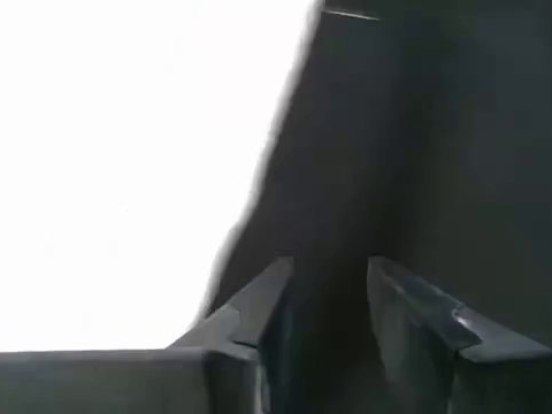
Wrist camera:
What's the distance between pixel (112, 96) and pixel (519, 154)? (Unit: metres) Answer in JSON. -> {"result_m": 0.197}
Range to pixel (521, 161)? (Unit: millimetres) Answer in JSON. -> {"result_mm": 167}
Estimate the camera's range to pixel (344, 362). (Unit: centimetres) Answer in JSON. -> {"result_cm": 16.9}
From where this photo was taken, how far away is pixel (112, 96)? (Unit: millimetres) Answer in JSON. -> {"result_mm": 186}
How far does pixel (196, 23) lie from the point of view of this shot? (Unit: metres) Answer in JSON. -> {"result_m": 0.184}
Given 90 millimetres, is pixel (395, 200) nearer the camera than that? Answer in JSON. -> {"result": false}
